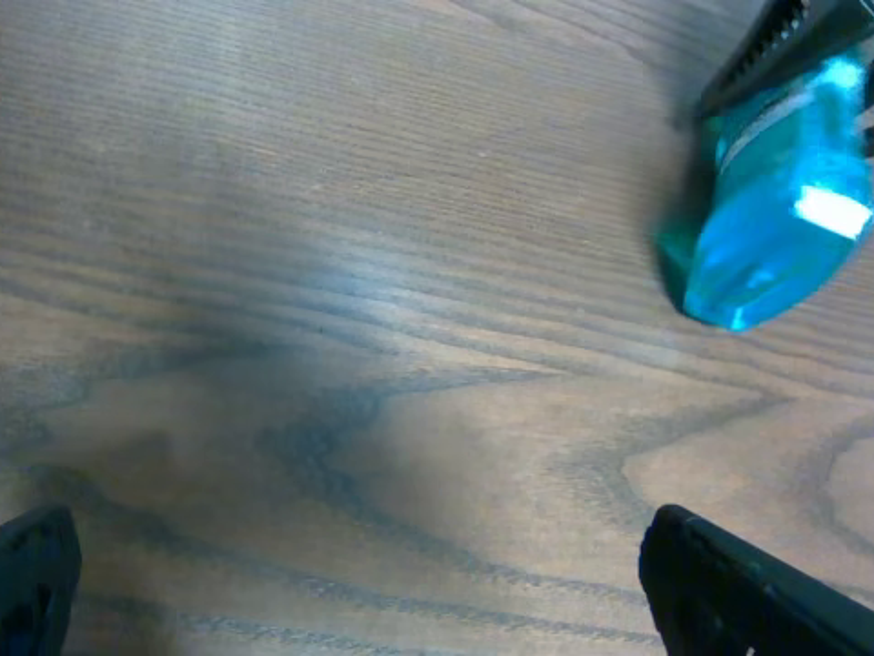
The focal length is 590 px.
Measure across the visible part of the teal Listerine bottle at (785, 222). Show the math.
True size ≈ 9.5 cm
Edge pixels: (768, 318), (813, 71)
Size in the image = sqrt((813 - 768)^2 + (318 - 71)^2) = 251 px
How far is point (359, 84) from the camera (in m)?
0.25
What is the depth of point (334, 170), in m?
0.23
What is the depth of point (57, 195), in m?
0.19
